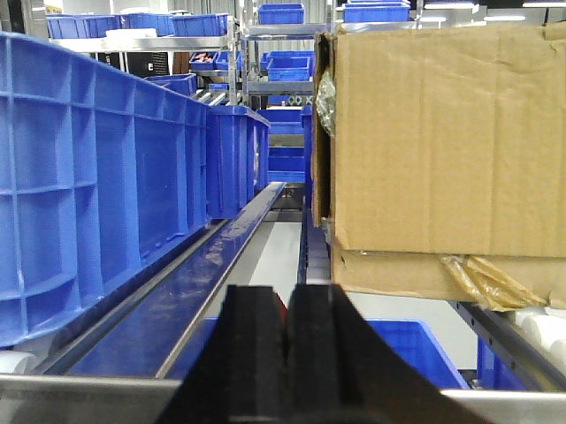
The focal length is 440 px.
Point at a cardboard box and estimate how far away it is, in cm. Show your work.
Position in the image: (443, 162)
Edge pixels: (439, 29), (439, 298)
Span in pixels = 298 - 29 = 269 px
Real span: about 19.0 cm
Depth = focal length * real span / span in pixels = 440 * 19.0 / 269 = 31.1 cm
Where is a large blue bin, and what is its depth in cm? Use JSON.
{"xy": [103, 146], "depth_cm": 30.3}
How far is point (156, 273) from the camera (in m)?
0.388
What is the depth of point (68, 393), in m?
0.209
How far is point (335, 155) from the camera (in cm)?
31.7
